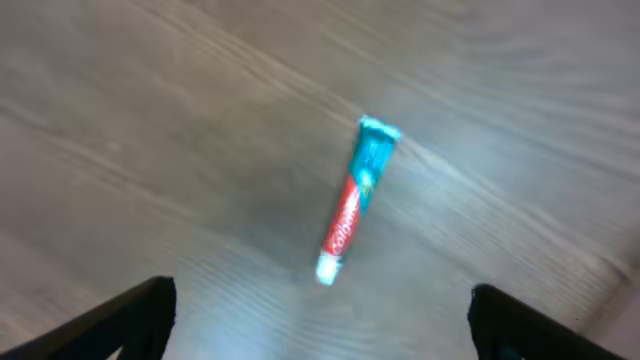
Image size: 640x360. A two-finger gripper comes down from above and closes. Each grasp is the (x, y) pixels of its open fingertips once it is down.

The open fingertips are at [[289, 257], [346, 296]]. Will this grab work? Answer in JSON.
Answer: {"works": false, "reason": "off_balance"}

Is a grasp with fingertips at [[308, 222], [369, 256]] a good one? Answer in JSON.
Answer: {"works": true}

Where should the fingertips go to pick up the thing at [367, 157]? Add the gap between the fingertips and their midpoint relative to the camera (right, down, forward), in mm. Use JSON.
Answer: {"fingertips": [[322, 211], [371, 232]], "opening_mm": 47, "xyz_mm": [23, 37, 291]}

